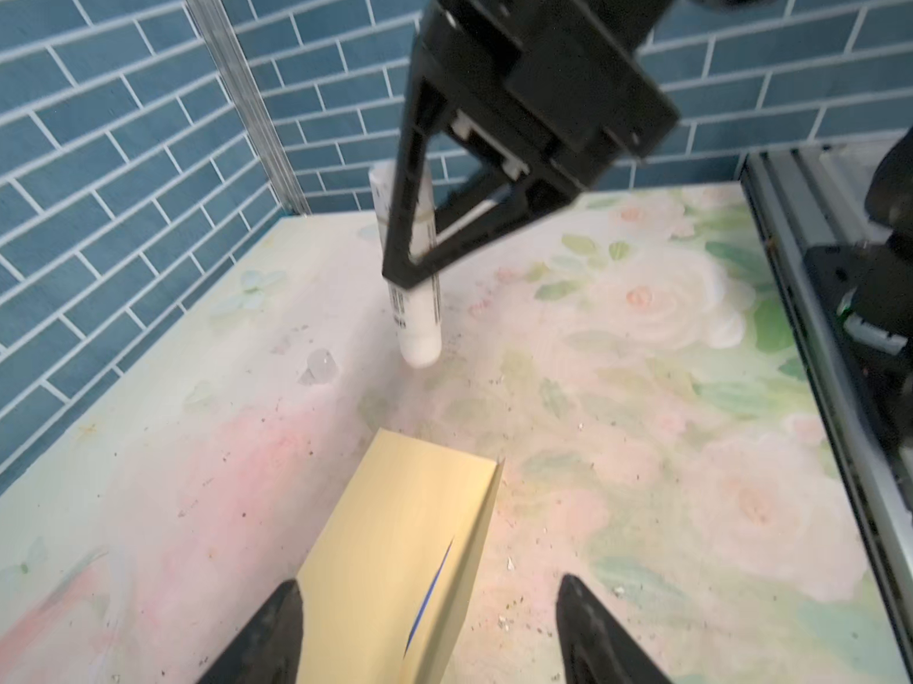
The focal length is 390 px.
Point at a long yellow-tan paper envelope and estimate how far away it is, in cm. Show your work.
Pixel: (392, 561)
Endpoints: (311, 548), (471, 591)
Apparent size = sqrt((471 - 311)^2 + (591 - 548)^2) = 166 px
Actual size ≈ 12.1 cm
Distance = focal length * actual size / apparent size = 390 * 12.1 / 166 = 28.4 cm
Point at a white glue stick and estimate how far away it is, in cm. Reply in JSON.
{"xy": [415, 303], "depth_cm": 18.7}
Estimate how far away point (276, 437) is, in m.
0.377
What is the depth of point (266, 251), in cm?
65.1
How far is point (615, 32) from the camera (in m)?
0.105
